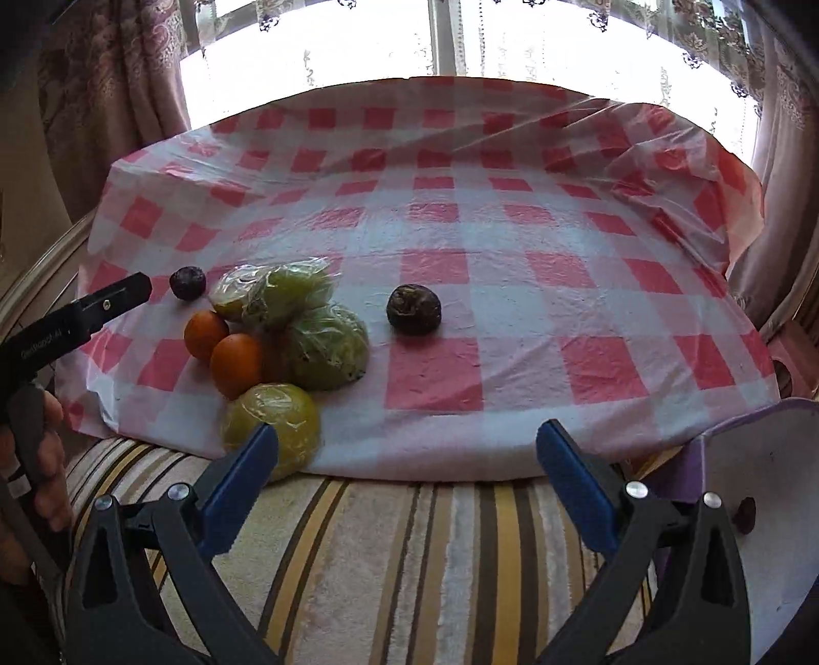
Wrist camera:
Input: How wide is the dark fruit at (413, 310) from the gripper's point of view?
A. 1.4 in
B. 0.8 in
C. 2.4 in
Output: A
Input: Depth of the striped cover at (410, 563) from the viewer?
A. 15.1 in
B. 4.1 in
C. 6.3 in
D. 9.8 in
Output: B
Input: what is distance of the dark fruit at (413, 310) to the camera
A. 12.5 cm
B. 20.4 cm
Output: B
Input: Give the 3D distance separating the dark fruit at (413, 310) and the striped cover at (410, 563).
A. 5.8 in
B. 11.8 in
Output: A
